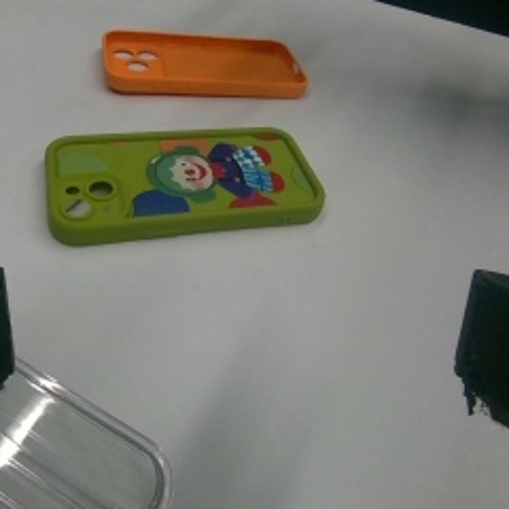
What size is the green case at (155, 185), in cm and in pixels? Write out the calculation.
Real span ≈ 14.9 cm
Opposite edges: (47, 192), (314, 177)
Apparent span = √((314 - 47)² + (192 - 177)²) = 267 px
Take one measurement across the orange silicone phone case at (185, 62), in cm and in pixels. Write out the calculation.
Real span ≈ 15.3 cm
Opposite edges: (104, 60), (299, 67)
Apparent span = √((299 - 104)² + (67 - 60)²) = 195 px
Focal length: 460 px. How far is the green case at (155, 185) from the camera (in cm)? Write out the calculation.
Depth = focal length × real span / apparent span = 460 × 14.9 / 267 = 25.7 cm
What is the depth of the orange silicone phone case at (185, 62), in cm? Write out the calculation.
Depth = focal length × real span / apparent span = 460 × 15.3 / 195 = 36.1 cm
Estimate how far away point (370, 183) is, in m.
0.29
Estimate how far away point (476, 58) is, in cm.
43.2
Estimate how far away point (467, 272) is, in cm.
25.2
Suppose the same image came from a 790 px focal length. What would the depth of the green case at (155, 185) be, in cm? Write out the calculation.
Depth = focal length × real span / apparent span = 790 × 14.9 / 267 = 44.1 cm
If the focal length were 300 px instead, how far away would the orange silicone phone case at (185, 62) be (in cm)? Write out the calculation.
Depth = focal length × real span / apparent span = 300 × 15.3 / 195 = 23.5 cm
